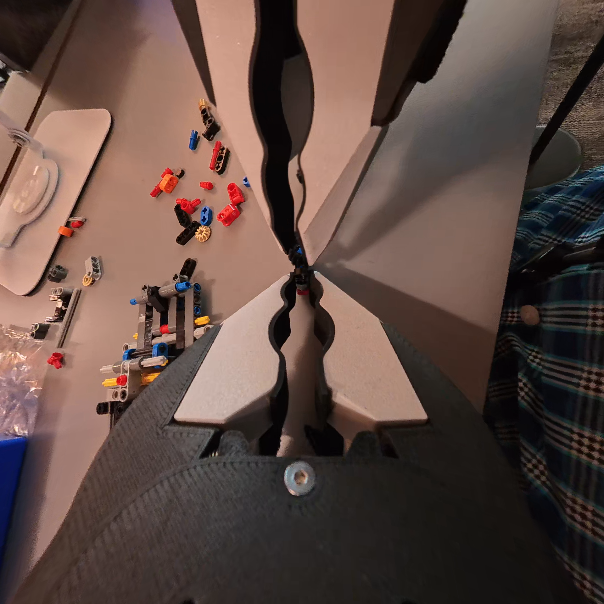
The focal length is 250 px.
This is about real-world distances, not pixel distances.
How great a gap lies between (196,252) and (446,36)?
178mm

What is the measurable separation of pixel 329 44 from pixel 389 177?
9.6 centimetres

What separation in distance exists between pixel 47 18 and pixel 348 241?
65.1cm

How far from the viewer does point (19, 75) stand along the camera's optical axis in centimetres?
43.3

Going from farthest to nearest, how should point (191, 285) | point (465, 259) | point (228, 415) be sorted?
1. point (191, 285)
2. point (465, 259)
3. point (228, 415)

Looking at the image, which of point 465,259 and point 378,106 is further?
point 465,259

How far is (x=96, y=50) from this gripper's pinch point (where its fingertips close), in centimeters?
46.3

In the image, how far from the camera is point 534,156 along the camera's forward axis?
76.0 cm

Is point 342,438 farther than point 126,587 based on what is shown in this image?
Yes

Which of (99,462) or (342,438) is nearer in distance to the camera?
(99,462)

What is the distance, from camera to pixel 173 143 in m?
0.235

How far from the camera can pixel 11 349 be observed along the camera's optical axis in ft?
0.779

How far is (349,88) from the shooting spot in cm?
6.9

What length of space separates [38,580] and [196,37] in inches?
5.49

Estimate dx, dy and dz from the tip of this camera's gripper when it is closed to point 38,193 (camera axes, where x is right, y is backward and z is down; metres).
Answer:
(-0.297, -0.134, -0.106)

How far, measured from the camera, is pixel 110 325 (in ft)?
0.698

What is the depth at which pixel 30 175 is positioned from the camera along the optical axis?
0.300 m

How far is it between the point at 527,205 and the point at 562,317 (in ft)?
0.339

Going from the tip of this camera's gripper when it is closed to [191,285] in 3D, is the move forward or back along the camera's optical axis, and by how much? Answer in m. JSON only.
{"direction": "forward", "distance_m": 0.020}

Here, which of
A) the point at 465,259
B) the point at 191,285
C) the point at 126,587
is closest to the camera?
the point at 126,587

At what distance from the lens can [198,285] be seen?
6.96 inches

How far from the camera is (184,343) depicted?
16.5 cm

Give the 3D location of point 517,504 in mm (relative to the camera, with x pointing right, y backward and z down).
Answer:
(41, -49, 39)

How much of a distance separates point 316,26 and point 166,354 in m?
0.163

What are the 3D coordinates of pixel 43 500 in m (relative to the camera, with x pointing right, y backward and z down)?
(-0.201, -0.198, 0.155)

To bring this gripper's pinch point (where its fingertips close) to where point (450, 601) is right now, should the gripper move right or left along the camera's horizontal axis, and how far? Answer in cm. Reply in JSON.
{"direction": "right", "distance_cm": 2.1}

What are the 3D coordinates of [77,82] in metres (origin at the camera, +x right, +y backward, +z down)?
(-0.300, -0.339, -0.293)
